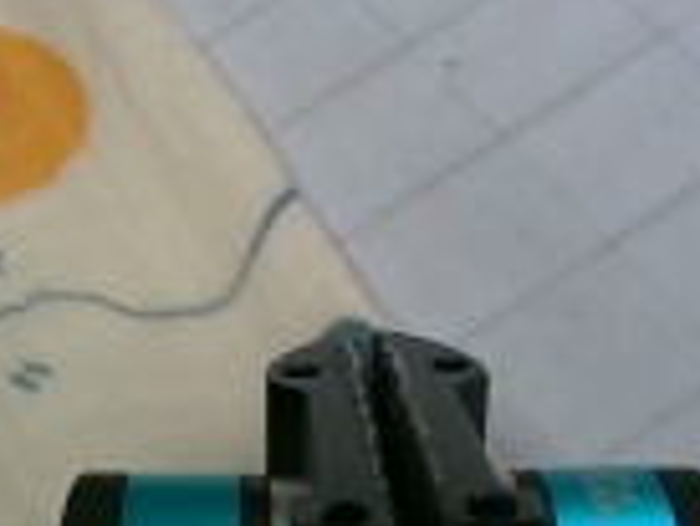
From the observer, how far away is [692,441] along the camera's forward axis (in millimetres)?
111

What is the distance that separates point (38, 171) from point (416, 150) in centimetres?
4.8

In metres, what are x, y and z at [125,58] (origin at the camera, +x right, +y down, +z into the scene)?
(-0.031, -0.027, 0.152)

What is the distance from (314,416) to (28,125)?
0.079 meters

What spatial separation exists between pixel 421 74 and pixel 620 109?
0.025 m

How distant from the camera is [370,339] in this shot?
0.334 ft

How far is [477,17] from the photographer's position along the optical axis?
147 millimetres

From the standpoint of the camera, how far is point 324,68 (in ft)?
0.480

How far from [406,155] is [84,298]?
0.042 m

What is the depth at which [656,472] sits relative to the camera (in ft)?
0.269

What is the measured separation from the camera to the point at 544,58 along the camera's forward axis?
0.462 ft

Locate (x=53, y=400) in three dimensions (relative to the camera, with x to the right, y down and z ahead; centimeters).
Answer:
(-3.4, 1.6, 12.4)

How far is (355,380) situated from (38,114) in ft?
0.246

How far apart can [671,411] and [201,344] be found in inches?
2.00

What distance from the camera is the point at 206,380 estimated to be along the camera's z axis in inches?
4.82

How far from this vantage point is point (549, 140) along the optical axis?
13.4 centimetres

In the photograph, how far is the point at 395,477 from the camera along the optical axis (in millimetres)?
86

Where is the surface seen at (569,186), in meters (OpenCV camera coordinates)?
(0.024, -0.008, 0.130)
